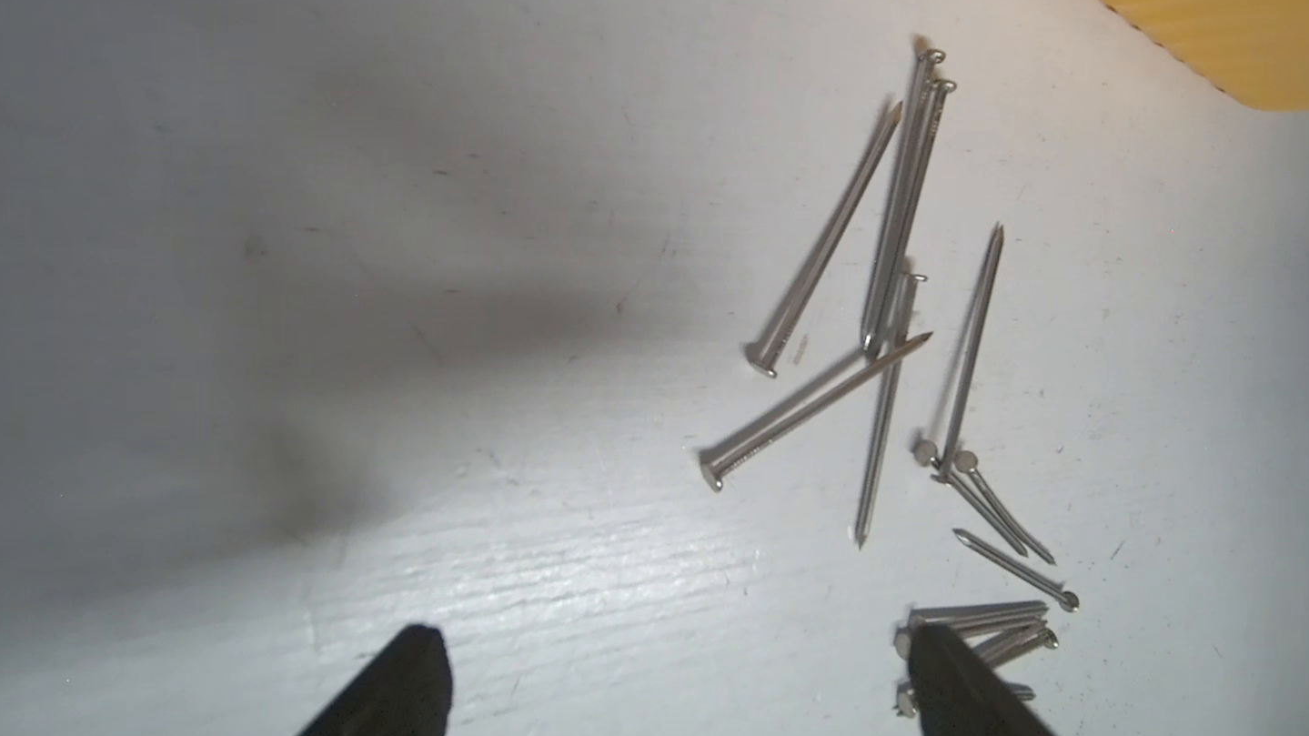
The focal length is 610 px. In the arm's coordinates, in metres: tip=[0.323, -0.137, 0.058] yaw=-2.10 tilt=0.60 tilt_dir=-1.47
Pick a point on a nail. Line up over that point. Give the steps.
Nail: pixel (770, 428)
Where the gripper would land: (585, 526)
Offset right in the image ≈ 0.049 m
Offset up in the image ≈ 0.014 m
Image right, in the arm's axes = (cos(yaw), sin(yaw)) = (cos(-2.10), sin(-2.10)) = (-0.505, -0.863)
Image up, in the arm's axes = (-sin(yaw), cos(yaw)) = (0.863, -0.505)
Move = offset right × image right + offset up × image up = 0.049 × (-0.505, -0.863) + 0.014 × (0.863, -0.505) = (-0.013, -0.049) m
Target = tip + move = (0.323, -0.137) + (-0.013, -0.049) = (0.310, -0.186) m
Distance to move = √((-0.013)² + (-0.049)²) = 0.051 m
Lined up before the move (within 0.02 m)? 0.051 ≥ 0.02, so no
